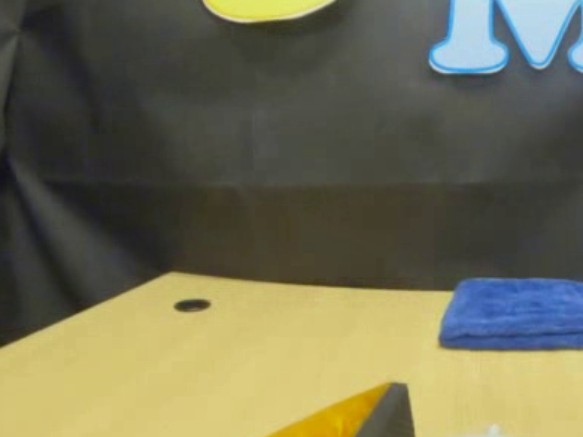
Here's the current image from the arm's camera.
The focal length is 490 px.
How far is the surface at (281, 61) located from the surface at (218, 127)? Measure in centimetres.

About 17.0 centimetres.

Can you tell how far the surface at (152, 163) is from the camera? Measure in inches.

About 35.7 inches.

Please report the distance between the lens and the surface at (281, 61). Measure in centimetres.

About 79.4 centimetres.

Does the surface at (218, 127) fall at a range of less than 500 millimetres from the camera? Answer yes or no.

No.

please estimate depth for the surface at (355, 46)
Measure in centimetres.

About 74.6 centimetres.

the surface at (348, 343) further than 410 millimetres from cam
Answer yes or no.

Yes.

